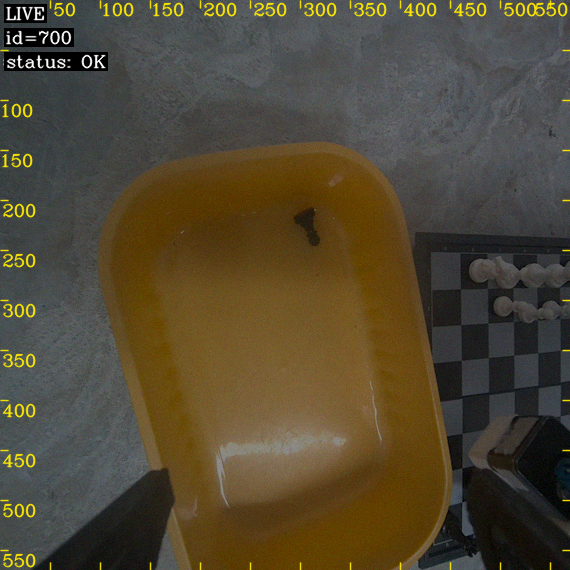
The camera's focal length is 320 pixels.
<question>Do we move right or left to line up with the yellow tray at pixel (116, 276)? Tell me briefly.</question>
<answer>Left for the yellow tray at pixel (116, 276).</answer>
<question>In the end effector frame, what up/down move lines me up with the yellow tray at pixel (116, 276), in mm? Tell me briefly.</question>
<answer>32 millimetres up.</answer>
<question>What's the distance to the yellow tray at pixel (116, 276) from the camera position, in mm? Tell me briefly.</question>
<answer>Approximately 149 millimetres.</answer>
